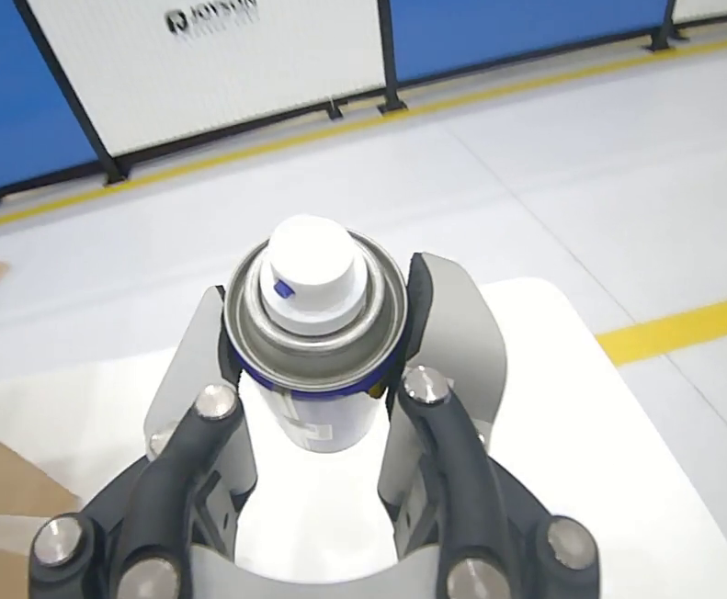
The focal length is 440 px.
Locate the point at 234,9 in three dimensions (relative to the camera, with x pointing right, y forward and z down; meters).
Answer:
(-0.574, 1.824, -1.267)

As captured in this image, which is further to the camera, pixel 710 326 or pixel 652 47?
pixel 652 47

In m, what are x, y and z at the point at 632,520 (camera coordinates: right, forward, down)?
(0.169, 0.292, 0.141)

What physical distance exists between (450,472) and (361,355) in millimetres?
30

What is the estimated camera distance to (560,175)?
1.58 meters

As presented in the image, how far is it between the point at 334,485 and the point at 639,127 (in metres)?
1.95

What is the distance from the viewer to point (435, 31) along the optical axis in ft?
6.67

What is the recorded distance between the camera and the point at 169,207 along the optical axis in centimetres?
181.2

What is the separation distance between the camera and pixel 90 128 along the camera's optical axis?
198.2cm

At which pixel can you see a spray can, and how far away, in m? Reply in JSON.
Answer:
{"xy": [311, 345], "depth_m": 0.089}

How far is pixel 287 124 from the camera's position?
7.171ft

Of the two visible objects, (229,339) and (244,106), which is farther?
(244,106)

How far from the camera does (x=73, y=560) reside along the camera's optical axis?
6.6 cm

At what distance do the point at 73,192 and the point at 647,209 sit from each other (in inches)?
96.13

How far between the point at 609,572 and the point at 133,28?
2.33m

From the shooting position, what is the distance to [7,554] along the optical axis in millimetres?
226

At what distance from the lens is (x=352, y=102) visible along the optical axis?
221.9 centimetres

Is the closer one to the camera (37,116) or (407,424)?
(407,424)
